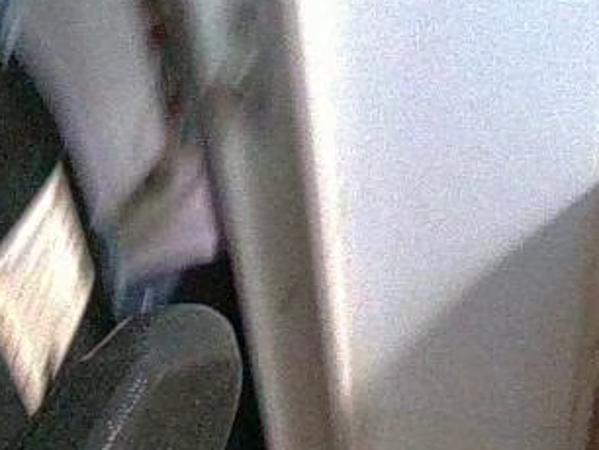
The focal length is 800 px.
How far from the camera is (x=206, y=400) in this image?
92 millimetres

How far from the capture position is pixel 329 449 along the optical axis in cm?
43.0

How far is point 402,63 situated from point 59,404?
24.4cm

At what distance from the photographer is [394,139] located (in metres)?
0.317

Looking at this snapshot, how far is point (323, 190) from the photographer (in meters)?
0.331

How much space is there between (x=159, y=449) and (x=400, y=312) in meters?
0.293

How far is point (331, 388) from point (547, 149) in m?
0.161

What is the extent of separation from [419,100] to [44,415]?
0.251m

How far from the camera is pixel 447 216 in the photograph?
13.16 inches

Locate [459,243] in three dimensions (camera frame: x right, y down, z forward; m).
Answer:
(0.069, 0.008, 0.341)

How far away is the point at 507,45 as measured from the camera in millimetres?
291

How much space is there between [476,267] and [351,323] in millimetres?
64

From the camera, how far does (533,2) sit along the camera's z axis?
28.1 cm

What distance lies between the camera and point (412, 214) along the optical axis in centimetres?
33.6

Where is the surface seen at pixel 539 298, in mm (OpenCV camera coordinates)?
(109, 33, 351)

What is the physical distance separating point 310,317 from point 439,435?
3.73 inches

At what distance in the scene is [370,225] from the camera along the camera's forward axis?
34.0cm

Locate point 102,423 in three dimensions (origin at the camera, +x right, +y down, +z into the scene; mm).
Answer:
(-17, 18, 72)
